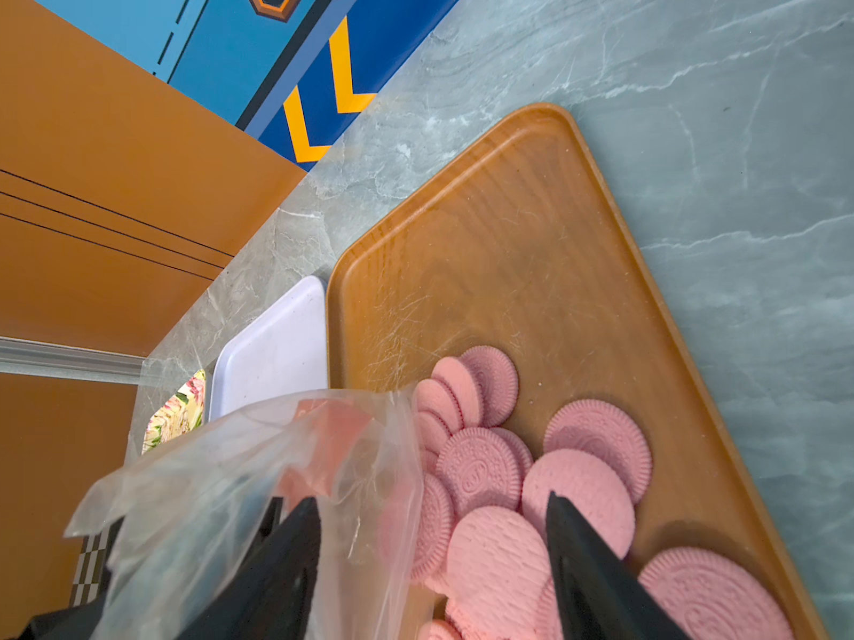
From the wrist camera, does the brown tray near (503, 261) show up left or right of the gripper? Answer: Right
In the gripper frame, how far must I translate up or down so I'm aligned with the brown tray? Answer: Up 1.8 cm
what depth is the brown tray at Answer: About 21.3 cm
